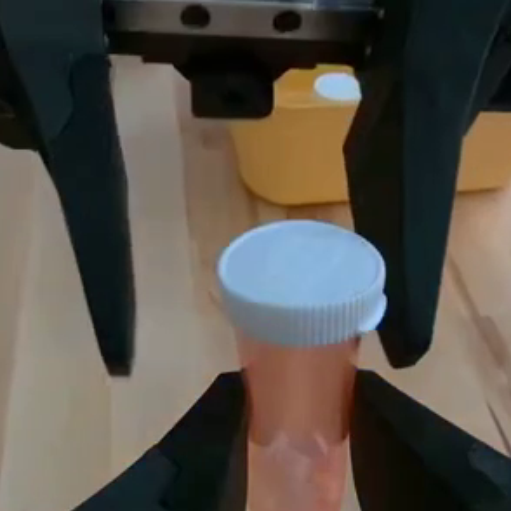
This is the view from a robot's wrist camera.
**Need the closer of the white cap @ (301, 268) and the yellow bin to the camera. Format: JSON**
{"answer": "white cap"}

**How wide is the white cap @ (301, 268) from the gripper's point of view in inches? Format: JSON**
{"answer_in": 0.9}

